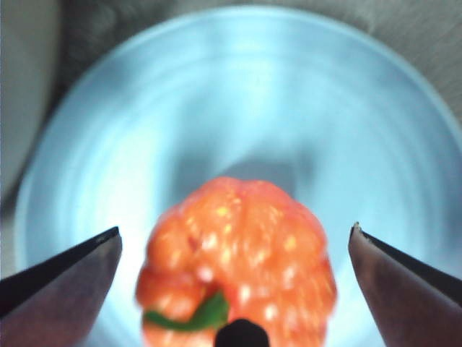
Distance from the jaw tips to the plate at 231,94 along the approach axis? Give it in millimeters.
About 48 millimeters along the axis.
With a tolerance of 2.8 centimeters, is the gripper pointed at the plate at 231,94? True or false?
false
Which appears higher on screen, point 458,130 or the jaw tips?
In the 2D image, point 458,130 appears higher than the jaw tips.
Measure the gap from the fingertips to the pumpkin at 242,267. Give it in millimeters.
24 millimeters.
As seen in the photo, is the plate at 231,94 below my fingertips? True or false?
False.
